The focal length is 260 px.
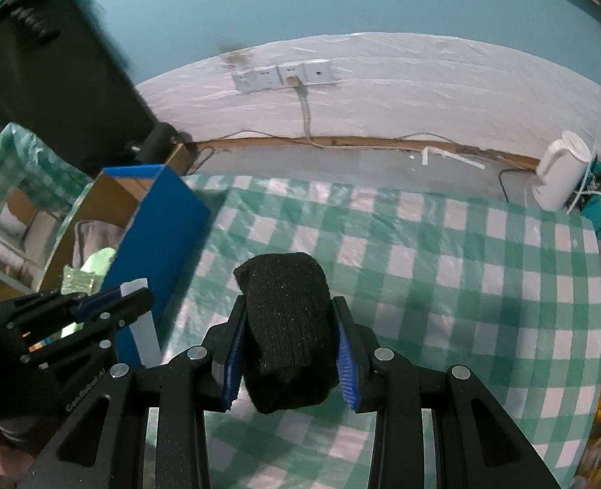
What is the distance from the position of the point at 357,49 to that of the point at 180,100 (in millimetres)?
714

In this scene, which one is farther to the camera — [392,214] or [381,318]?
[392,214]

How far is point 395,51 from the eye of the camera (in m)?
0.527

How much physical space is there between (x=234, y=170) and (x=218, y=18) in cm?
58.0

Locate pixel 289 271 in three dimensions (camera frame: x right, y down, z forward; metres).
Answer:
(-0.005, 0.012, 0.113)

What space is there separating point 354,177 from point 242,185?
53.6 cm

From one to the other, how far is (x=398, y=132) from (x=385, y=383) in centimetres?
87.8

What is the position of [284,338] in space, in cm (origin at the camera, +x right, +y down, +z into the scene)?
(-0.6, 3.4, 9.2)

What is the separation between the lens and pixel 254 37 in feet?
1.919

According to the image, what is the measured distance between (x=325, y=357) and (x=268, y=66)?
0.833 m

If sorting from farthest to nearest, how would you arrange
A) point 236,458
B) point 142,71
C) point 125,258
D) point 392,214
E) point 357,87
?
1. point 142,71
2. point 357,87
3. point 392,214
4. point 125,258
5. point 236,458

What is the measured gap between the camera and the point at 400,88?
24.78 inches

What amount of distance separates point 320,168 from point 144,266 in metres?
0.703

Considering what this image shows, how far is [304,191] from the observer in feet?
1.117

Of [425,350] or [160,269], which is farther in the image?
[160,269]

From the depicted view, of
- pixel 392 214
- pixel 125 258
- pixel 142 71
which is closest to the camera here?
pixel 125 258

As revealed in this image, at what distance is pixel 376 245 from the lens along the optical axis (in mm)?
299

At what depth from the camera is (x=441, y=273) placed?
268mm

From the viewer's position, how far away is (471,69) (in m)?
0.480

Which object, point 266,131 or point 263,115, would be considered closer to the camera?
point 263,115

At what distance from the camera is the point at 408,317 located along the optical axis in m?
0.260

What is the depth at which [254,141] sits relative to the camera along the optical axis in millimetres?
996

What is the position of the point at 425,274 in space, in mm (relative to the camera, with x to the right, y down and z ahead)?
(141, 34, 273)
